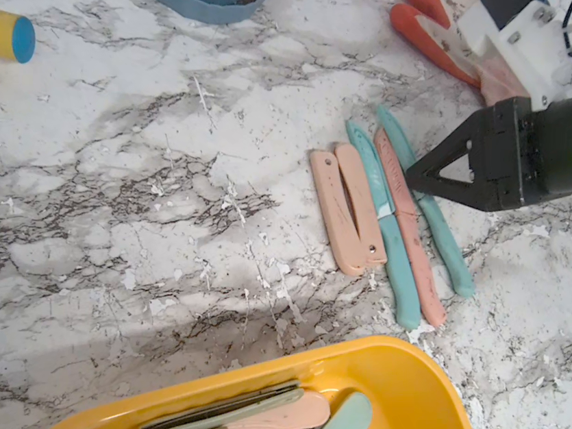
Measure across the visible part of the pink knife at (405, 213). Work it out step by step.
Physical size ≈ 16.7 cm
Edges: (381, 128), (438, 326)
Size in the image = √((438 − 381)² + (326 − 128)²) = 206 px
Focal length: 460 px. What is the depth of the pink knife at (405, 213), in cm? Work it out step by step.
Depth = focal length × physical size ÷ size in the image = 460 × 16.7 ÷ 206 = 37.3 cm
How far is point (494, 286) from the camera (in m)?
0.40
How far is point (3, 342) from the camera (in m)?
0.26
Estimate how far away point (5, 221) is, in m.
0.28
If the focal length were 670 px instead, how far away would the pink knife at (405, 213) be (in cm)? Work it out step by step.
Depth = focal length × physical size ÷ size in the image = 670 × 16.7 ÷ 206 = 54.3 cm
